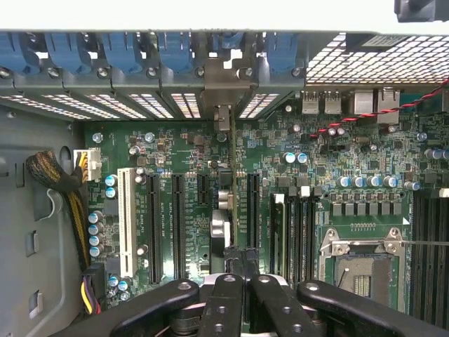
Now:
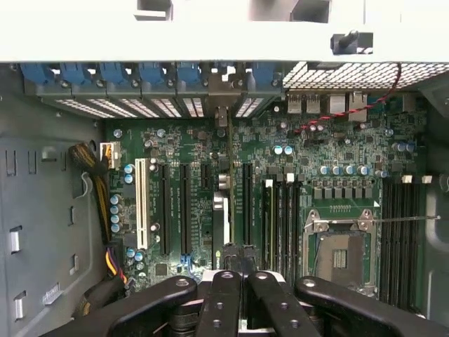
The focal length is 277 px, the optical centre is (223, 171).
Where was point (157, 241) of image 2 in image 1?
[145, 266]
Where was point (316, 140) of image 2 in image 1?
[335, 146]
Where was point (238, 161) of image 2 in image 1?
[242, 170]
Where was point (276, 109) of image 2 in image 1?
[288, 109]
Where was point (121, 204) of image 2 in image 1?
[101, 222]
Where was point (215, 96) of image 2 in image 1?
[213, 90]
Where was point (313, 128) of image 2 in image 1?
[332, 132]
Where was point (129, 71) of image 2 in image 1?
[94, 55]
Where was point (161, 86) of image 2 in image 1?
[139, 76]
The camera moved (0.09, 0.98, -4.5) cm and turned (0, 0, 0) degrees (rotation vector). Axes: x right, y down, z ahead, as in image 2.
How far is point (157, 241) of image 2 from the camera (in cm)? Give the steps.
In image 1: (145, 266)
Lens distortion: small
Corrected for the turn = (145, 266) rotated by (0, 0, 0) degrees = (145, 266)
Parallax in y = 266 − 241 = 25 px
Pixels from centre = 266 − 171 = 95 px
Depth = (focal length × move down − pixels from centre × move ahead) ÷ parallax = (277 × 0.98 − 95 × (-4.5)) ÷ 25 = (271.46 − (-427.5)) ÷ 25 = 698.96 ÷ 25 = 28.0 cm
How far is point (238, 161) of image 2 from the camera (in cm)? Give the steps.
In image 1: (242, 170)
Lens distortion: small
Corrected for the turn = (242, 170) rotated by (0, 0, 0) degrees = (242, 170)
Parallax in y = 170 − 161 = 9 px, too small to triangulate
Depth ≈ 27.4 cm
